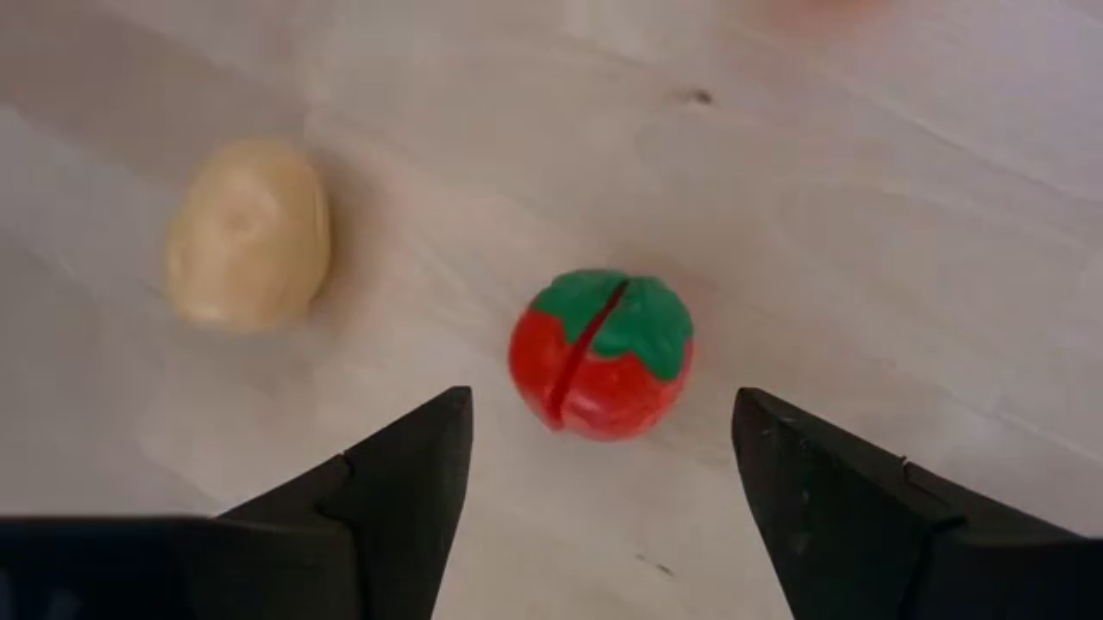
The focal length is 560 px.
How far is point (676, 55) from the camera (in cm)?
15.2
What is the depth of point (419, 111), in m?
0.17
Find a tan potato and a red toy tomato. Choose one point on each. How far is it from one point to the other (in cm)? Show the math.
Tan potato: pixel (250, 233), depth: about 15.1 cm
Red toy tomato: pixel (602, 352), depth: about 12.3 cm
Difference in the image plane: about 9.8 cm
Depth difference = 15.1 - 12.3 = 2.8 cm
Distance = sqrt(difference in the image plane^2 + depth difference^2) = sqrt(9.8^2 + 2.8^2) = 10.2 cm
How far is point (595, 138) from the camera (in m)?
0.16
